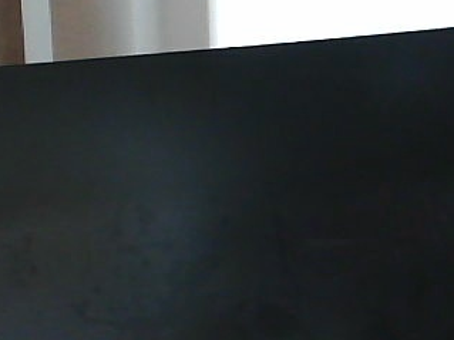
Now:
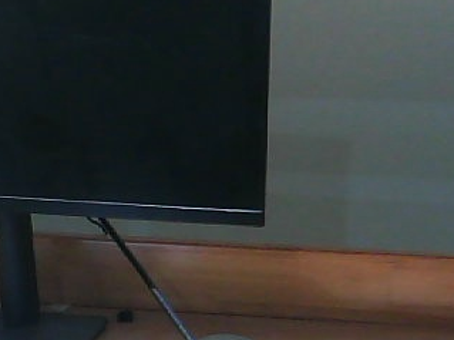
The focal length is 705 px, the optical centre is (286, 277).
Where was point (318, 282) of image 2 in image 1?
out of view
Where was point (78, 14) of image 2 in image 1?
[315, 221]
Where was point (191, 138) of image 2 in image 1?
[411, 329]
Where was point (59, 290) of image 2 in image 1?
out of view
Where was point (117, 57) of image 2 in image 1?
[346, 256]
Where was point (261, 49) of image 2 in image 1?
out of view
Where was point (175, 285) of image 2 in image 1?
out of view
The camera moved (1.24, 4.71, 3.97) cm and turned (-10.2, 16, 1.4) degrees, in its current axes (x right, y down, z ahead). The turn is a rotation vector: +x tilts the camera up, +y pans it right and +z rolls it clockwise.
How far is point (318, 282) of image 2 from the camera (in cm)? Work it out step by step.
Match in image 1: out of view, so can't triangulate
Depth ≈ 78.0 cm
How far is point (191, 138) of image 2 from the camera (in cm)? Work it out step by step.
Match in image 1: (411, 329)
Lens distortion: small
With the camera's turn undone = (411, 329) rotated by (10.2, -16, -1.4) degrees = (212, 202)
Shift in y = 202 - 138 = 64 px
Pixels from centre = 202 - 277 = -75 px
Depth = (focal length * move down - pixels from centre * move ahead) / shift = (705 * 4.71 - (-75) * 3.97) / 64 = (3320.55 - (-297.75)) / 64 = 3618.3 / 64 = 56.5 cm
